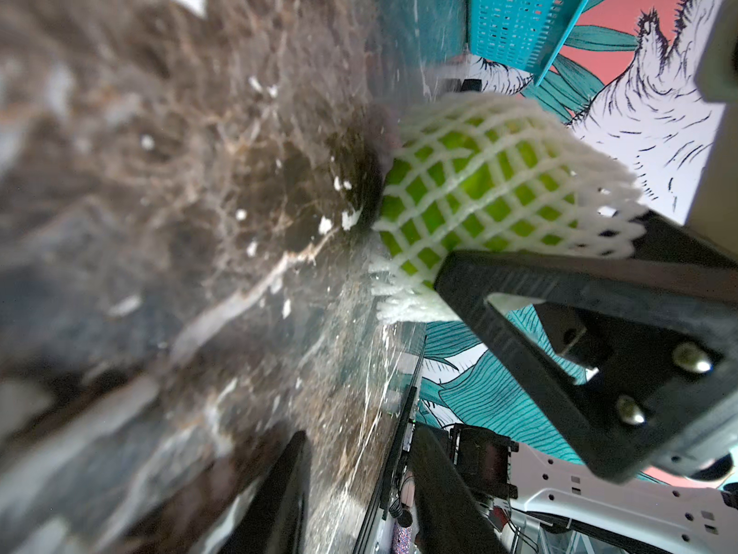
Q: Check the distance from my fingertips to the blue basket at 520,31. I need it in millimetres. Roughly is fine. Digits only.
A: 435
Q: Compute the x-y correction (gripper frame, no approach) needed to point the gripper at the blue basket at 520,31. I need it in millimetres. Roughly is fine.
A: 182 right, 154 up
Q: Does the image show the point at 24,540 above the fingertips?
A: no
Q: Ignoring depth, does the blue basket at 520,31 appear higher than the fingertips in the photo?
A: yes
